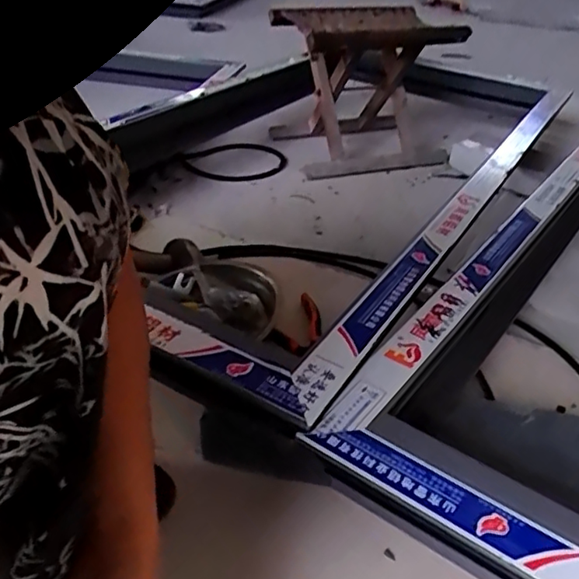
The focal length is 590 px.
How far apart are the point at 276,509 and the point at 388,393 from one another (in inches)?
6.73

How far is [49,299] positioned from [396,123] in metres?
1.16

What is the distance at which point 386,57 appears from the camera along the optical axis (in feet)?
4.12

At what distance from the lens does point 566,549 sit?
0.37 meters

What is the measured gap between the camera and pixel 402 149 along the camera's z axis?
4.035ft

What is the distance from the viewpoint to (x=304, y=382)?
0.47 meters

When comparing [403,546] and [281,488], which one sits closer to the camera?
[403,546]

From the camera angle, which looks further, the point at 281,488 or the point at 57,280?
the point at 281,488

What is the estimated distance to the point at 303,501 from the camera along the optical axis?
1.829 feet

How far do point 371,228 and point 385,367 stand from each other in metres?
0.54

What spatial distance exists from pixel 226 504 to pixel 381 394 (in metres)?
0.20

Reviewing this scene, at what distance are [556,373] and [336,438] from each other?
0.41 metres

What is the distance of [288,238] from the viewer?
1.03m

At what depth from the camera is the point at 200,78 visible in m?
1.50

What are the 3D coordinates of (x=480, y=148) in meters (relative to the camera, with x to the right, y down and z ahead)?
(0.360, -0.266, 1.106)

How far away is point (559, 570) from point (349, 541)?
8.13 inches

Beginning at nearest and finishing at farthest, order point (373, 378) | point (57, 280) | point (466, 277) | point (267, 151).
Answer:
1. point (57, 280)
2. point (373, 378)
3. point (466, 277)
4. point (267, 151)

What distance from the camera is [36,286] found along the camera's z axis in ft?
0.64

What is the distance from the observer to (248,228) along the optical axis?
3.590 ft

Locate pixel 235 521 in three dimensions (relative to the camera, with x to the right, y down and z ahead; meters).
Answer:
(-0.051, 0.218, 0.548)

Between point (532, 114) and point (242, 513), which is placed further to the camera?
point (532, 114)

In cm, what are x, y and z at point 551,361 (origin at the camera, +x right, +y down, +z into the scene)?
(32.8, 9.0, 73.2)

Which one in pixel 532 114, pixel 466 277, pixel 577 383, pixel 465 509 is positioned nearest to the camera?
pixel 465 509
